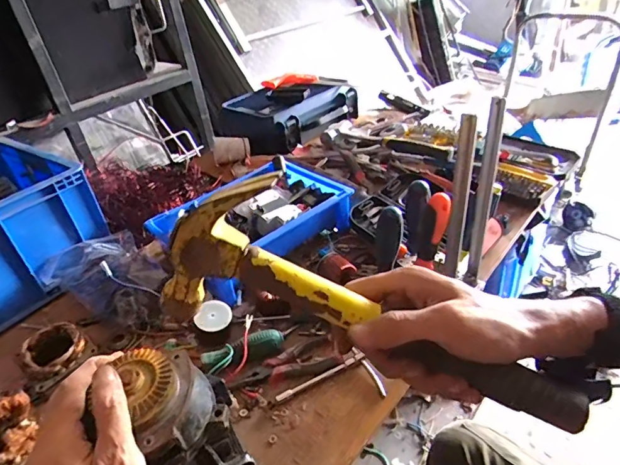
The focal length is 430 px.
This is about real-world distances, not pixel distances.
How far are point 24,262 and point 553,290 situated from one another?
166.2 centimetres

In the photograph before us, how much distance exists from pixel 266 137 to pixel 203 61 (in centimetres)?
123.5

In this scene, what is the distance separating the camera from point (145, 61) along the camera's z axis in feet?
3.887

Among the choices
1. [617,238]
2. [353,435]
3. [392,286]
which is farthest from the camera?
[617,238]

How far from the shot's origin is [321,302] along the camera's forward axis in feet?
0.938

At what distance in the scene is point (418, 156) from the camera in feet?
3.048

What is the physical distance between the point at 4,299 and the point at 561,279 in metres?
1.709

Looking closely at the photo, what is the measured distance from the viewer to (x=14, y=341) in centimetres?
65.5

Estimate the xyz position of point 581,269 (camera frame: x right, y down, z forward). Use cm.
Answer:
(106.0, 14.6, 166.0)

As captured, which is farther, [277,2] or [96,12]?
[277,2]

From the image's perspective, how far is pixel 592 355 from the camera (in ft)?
1.053

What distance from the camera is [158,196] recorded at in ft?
2.702

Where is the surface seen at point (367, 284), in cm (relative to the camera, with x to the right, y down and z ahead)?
(4.2, 3.9, 31.3)

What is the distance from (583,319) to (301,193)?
1.828 feet

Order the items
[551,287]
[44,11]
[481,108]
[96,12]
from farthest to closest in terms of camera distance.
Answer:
[481,108] → [551,287] → [96,12] → [44,11]

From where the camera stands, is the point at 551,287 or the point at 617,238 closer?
the point at 551,287

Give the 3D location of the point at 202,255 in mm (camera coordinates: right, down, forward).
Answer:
(-73, 16, 290)

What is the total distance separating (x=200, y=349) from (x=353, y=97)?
34.64 inches

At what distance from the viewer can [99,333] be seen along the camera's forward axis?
2.081ft

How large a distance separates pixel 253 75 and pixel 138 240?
145.2 centimetres

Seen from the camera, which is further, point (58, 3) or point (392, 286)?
point (58, 3)

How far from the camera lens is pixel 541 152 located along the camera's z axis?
91.9 cm

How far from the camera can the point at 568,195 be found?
1873 millimetres
